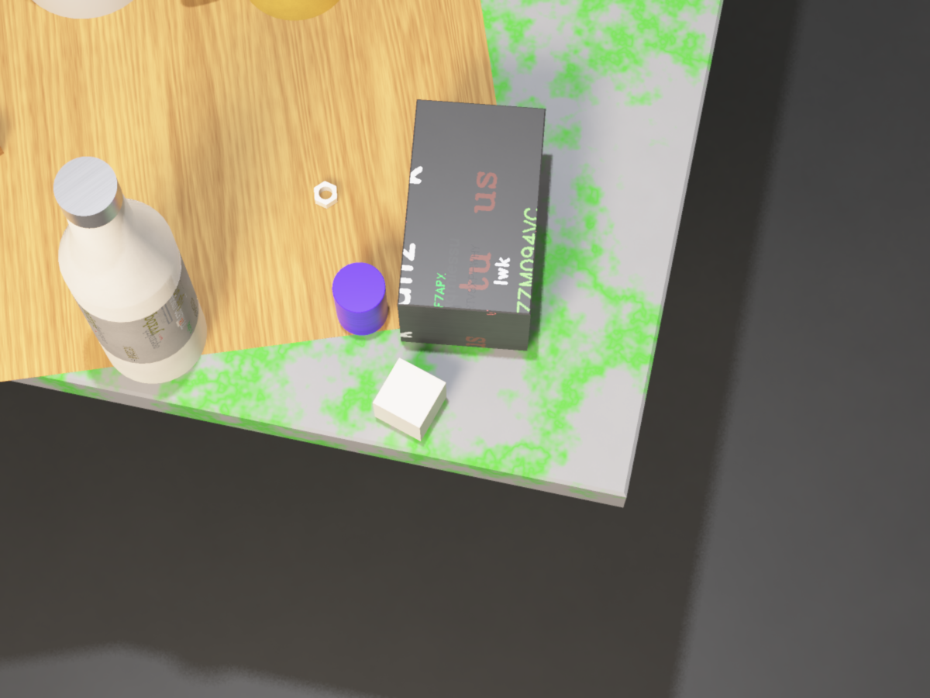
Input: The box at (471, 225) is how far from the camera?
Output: 1.160m
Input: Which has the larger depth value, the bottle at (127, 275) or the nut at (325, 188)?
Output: the nut
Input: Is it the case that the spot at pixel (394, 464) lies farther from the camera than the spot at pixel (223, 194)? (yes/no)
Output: yes
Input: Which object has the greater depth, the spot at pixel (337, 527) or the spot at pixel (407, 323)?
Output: the spot at pixel (337, 527)
